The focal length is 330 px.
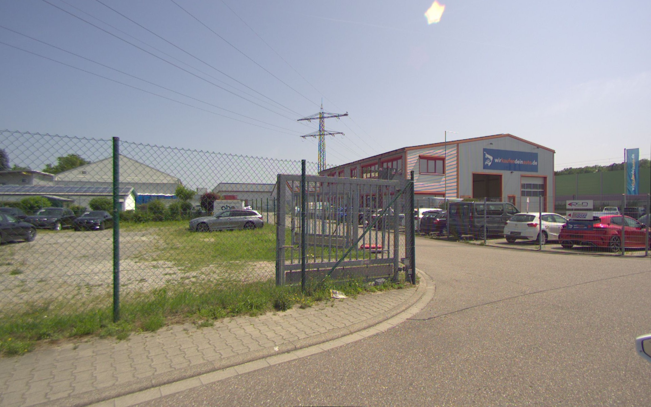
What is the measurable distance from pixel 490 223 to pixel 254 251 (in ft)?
42.4

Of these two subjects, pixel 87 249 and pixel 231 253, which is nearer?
pixel 231 253

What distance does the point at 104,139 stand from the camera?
12.1ft

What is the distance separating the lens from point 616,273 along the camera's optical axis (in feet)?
24.3

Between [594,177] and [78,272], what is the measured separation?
6955 centimetres

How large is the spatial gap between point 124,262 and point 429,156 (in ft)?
90.3

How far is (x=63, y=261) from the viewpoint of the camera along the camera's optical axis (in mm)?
10224

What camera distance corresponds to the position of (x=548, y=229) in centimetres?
1546

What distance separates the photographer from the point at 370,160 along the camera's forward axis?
36015mm

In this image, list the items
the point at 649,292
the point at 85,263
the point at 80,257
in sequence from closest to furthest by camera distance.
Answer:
the point at 649,292
the point at 85,263
the point at 80,257

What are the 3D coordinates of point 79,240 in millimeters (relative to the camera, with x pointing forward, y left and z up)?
(15683, 11664, -1542)

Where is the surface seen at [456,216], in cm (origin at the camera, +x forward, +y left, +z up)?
(1779, -684, -55)

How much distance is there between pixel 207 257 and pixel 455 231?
12373 mm

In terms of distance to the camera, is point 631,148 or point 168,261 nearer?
point 168,261

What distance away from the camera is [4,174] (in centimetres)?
6693

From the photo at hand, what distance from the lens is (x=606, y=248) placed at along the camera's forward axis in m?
12.4

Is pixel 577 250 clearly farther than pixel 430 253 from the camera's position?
Yes

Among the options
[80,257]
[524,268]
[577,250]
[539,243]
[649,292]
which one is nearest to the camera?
[649,292]

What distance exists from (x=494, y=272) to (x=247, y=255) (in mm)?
7422

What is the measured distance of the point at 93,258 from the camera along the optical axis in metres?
11.1

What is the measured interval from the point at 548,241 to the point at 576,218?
7.63 feet

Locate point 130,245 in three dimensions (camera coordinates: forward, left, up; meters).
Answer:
(13.81, 8.19, -1.57)

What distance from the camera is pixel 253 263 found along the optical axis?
9666 mm
